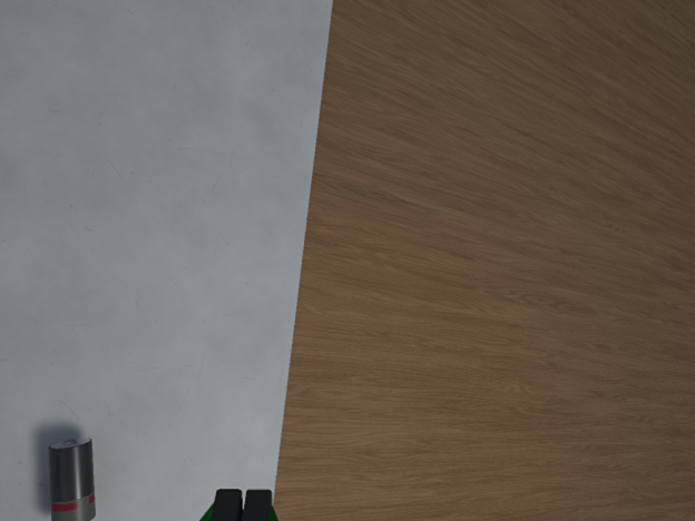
Q: Where's the battery relative to the claw, left or right? Answer in a sentence.
A: Pretty sure it's left.
Q: Where's the spot at <23, 510> relative to the claw, left or right? Answer in a sentence.
A: Pretty sure it's left.
Q: Where's the spot at <188, 153> relative to the claw, left or right? Answer in a sentence.
A: Pretty sure it's left.
Q: how far do I still have to push forward to be even with the battery
Tell me briefly.
A: Approx. 156mm.
Q: How deep is the spot at <23, 510> relative to the fingertips, in the gripper's pointing direction? Tell me briefly.
A: About 155mm, forward only.
Q: In this wrist-cam shot, should you move up or down to point straight at the spot at <23, 510>? Answer in a sentence.
A: Head down to aim at the spot at <23, 510>.
Q: Robot, how far forward along the gripper's axis is the spot at <188, 153> from your fingertips? Answer in a sentence.
A: That'd be 328mm.
